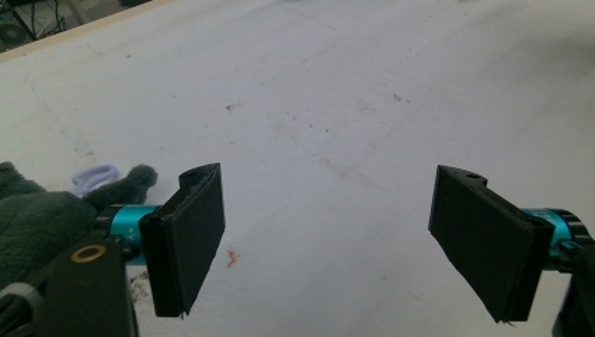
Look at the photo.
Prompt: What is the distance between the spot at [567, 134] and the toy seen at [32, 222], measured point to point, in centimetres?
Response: 34.3 cm

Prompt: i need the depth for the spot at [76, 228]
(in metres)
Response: 0.148 m

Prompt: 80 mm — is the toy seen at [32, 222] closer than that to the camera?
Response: nope

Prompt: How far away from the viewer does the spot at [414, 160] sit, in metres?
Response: 0.219 m

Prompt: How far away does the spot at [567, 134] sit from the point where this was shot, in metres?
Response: 0.229 m

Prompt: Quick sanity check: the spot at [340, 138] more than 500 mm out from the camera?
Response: nope

